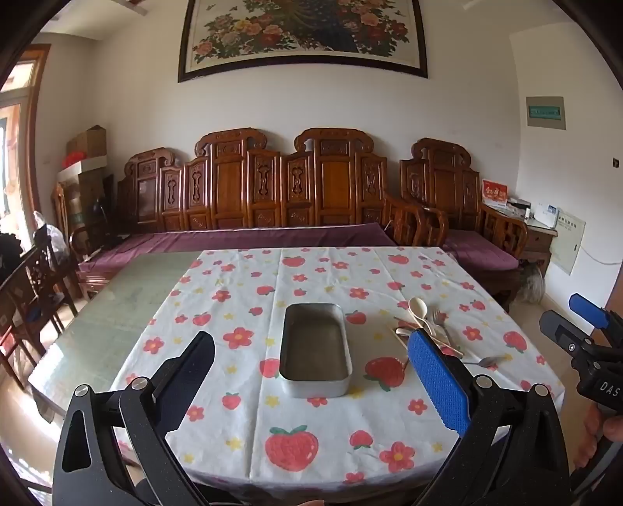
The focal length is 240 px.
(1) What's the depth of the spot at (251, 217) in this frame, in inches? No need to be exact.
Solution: ~60 in
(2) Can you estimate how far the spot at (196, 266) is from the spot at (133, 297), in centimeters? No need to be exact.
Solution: ~26 cm
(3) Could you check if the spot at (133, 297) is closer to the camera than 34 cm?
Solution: no
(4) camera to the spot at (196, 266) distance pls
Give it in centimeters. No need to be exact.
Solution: ~81 cm
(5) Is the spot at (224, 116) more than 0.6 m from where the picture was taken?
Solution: yes
